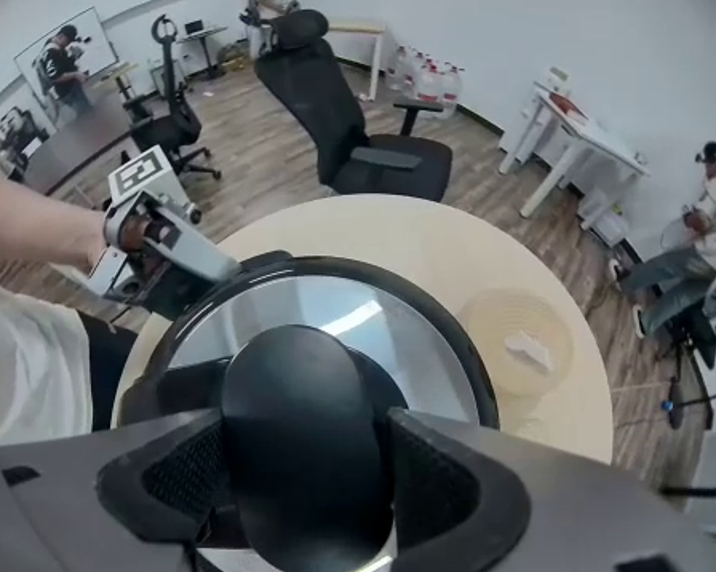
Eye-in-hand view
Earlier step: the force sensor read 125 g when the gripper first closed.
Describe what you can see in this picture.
Your gripper's jaws are around a black knob on a round, shiny lid on a light round table, with another gripper at the left and office chairs, small tables and people around the room.
Need the farther of the spot at x=219, y=203 and the lid @ x=272, y=307 from the camera.
The spot at x=219, y=203.
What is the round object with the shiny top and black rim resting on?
A round, light-coloured table.
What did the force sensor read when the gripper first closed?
125 g
between the spot at x=181, y=357 and the spot at x=226, y=80 which is further from camera
The spot at x=226, y=80.
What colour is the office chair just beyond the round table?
The office chair is black.
